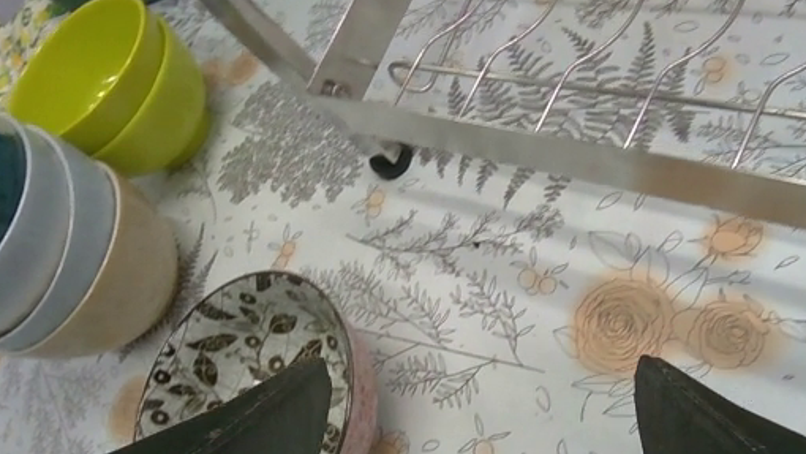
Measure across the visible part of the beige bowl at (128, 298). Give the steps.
Actual size: about 8.9 cm
Opposite edges: (80, 355), (153, 210)
Size in the image = sqrt((153 - 80)^2 + (355 - 210)^2) = 162 px
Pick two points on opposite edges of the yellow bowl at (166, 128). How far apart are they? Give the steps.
Actual size: about 8.0 cm
Opposite edges: (136, 174), (192, 59)
Size in the image = sqrt((192 - 136)^2 + (174 - 59)^2) = 128 px
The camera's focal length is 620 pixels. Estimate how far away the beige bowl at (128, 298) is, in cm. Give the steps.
Depth = focal length * actual size / size in the image = 620 * 8.9 / 162 = 34.1 cm
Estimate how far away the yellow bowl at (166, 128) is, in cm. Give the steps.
Depth = focal length * actual size / size in the image = 620 * 8.0 / 128 = 38.8 cm
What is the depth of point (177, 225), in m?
0.402
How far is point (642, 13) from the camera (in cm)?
29.7
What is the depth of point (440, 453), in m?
0.266
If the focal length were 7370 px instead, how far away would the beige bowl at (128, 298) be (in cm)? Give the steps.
Depth = focal length * actual size / size in the image = 7370 * 8.9 / 162 = 404.9 cm
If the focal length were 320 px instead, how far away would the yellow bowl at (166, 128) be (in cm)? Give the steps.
Depth = focal length * actual size / size in the image = 320 * 8.0 / 128 = 20.0 cm
